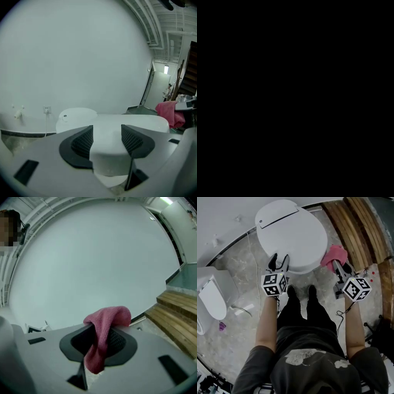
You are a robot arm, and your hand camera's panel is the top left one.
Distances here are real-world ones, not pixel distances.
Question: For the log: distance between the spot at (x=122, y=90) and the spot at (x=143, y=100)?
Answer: about 2490 millimeters

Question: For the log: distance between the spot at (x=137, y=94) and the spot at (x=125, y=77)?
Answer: about 921 millimeters

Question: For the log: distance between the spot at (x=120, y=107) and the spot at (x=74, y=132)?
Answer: about 1232 millimeters

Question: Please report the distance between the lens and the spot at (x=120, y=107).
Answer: about 1183 millimeters

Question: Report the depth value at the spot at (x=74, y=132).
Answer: about 66 millimeters

